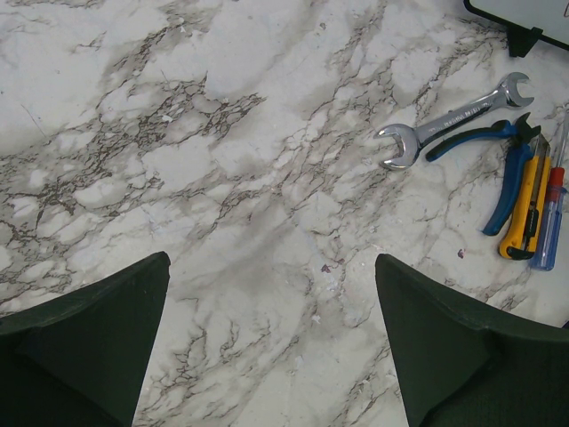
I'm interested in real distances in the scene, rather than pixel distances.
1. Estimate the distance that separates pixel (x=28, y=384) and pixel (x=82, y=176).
9.9 inches.
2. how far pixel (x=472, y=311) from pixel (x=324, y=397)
10.5 inches.
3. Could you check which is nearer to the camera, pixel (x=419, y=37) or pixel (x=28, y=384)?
Pixel (x=28, y=384).
